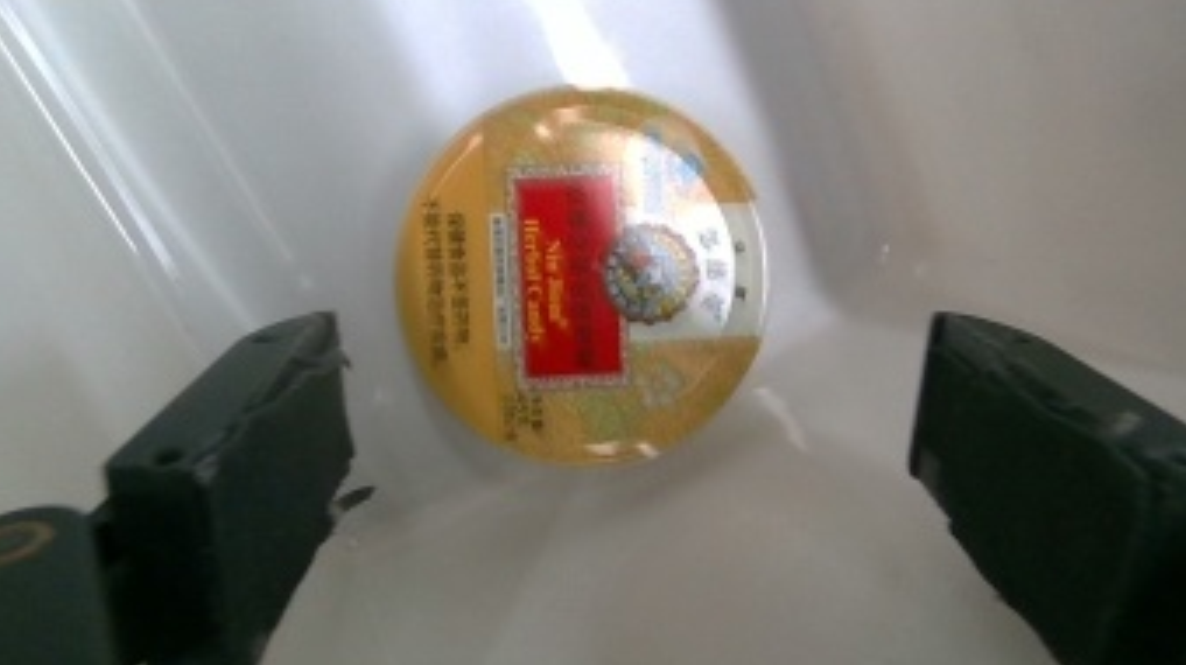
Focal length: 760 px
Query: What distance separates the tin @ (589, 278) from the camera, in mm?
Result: 147 millimeters
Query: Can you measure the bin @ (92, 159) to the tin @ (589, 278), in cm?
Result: 10.1 centimeters
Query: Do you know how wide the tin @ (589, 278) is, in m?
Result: 0.072 meters
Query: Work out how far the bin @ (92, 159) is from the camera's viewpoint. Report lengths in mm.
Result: 150 millimeters
